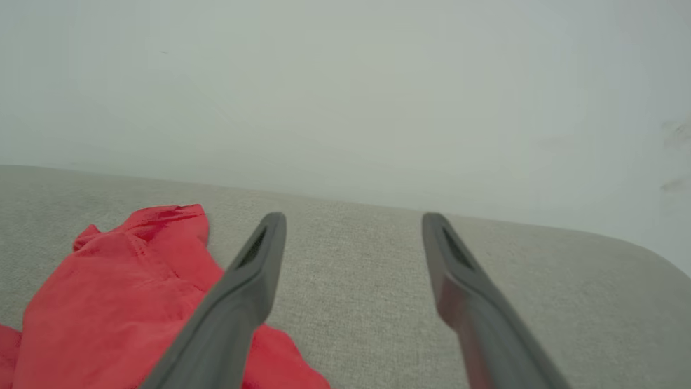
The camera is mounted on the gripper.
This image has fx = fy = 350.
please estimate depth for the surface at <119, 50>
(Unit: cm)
~60.1 cm

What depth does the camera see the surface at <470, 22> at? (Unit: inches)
~19.2 in

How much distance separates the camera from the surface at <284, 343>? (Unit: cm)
~22.2 cm

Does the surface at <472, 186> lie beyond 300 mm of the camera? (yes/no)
Yes

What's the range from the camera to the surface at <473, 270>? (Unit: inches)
~3.3 in

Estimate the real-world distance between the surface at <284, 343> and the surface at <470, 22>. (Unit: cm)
~48.5 cm

